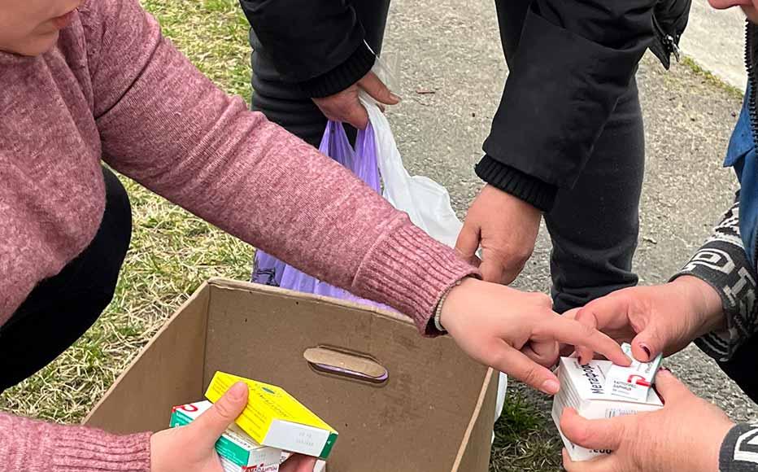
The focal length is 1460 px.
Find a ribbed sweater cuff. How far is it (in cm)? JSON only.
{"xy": [411, 274], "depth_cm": 140.9}
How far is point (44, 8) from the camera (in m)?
1.220
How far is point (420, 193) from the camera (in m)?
1.794
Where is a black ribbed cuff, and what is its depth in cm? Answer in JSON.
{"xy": [517, 183], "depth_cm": 149.7}
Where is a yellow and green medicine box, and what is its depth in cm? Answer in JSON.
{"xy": [276, 417], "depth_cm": 129.2}
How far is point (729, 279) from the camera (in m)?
1.509
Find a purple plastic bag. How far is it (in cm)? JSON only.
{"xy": [365, 173], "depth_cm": 176.0}
